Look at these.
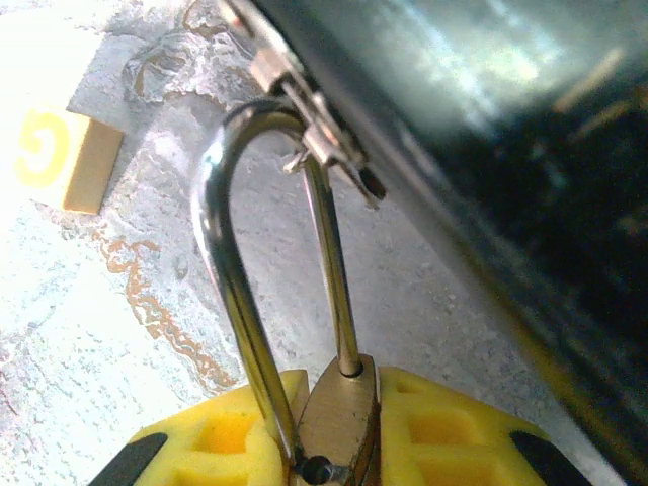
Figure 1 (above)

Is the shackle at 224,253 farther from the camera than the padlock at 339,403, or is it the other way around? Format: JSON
{"value": "padlock"}

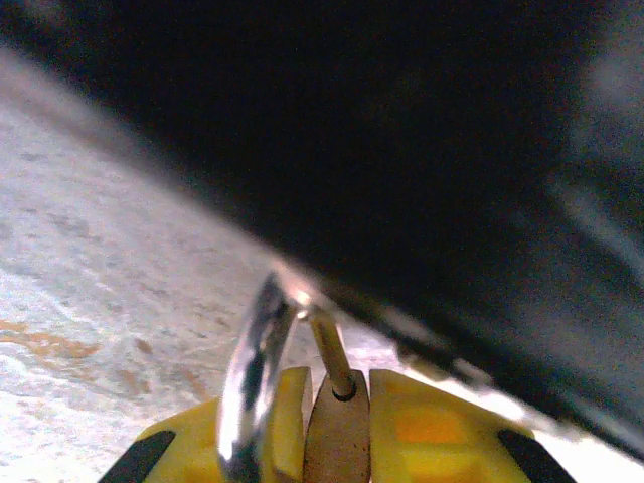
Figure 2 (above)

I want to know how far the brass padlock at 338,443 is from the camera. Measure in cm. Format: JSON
{"value_cm": 7.3}

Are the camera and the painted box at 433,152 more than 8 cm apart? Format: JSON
{"value": true}

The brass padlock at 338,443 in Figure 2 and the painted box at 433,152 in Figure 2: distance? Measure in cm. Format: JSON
{"value_cm": 7.3}

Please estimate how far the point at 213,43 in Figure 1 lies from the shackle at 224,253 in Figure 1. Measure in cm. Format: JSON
{"value_cm": 10.7}

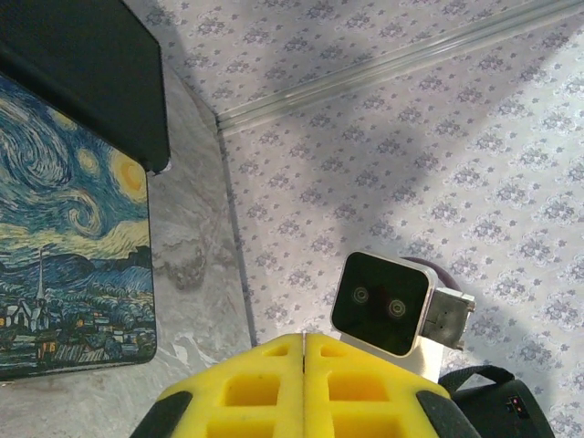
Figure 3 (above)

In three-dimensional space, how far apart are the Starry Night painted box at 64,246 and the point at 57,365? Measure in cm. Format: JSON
{"value_cm": 7.1}

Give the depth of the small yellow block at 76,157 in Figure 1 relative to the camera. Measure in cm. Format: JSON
{"value_cm": 12.2}

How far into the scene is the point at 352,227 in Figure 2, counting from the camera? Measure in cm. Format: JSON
{"value_cm": 10.2}

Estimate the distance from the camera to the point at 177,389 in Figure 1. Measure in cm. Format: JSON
{"value_cm": 12.3}

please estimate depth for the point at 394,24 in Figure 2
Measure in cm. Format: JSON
{"value_cm": 9.6}

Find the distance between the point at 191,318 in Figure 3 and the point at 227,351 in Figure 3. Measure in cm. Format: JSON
{"value_cm": 11.1}

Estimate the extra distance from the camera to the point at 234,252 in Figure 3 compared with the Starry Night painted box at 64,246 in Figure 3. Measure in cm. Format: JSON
{"value_cm": 48.6}

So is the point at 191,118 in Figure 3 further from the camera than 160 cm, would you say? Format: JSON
{"value": false}

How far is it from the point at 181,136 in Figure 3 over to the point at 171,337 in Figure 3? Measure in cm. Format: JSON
{"value_cm": 34.8}

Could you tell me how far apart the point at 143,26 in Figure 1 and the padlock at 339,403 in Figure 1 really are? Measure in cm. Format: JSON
{"value_cm": 13.8}

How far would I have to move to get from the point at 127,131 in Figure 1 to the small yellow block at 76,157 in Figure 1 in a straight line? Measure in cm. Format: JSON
{"value_cm": 2.0}

